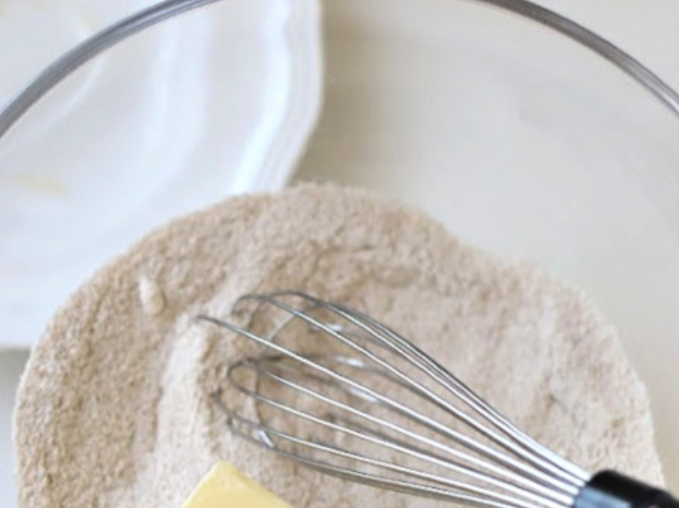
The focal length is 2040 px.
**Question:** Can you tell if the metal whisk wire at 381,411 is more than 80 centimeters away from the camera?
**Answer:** no

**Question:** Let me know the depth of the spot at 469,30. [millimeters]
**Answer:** 607 millimeters

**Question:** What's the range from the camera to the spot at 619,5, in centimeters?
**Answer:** 65.1 centimeters

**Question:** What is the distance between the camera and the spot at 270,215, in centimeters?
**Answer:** 59.5 centimeters

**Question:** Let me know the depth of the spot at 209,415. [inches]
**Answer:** 22.8 inches

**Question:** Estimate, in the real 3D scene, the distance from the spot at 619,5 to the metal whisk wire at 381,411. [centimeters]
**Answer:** 16.4 centimeters

